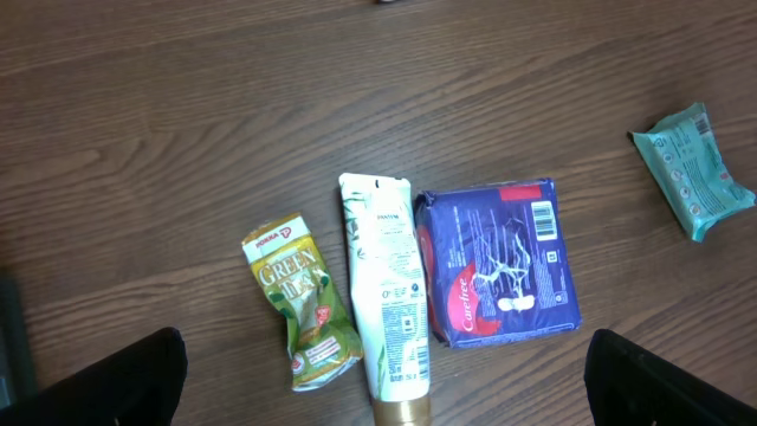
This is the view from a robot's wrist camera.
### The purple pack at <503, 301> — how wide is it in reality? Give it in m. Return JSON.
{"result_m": 0.12}

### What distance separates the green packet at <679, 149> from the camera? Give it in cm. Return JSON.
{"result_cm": 38}

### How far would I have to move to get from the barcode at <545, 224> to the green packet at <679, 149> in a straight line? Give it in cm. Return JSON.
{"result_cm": 19}

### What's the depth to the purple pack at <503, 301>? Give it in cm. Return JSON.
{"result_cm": 31}

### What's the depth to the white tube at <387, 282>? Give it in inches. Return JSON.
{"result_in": 12}

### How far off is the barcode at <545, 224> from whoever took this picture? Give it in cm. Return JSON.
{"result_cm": 32}

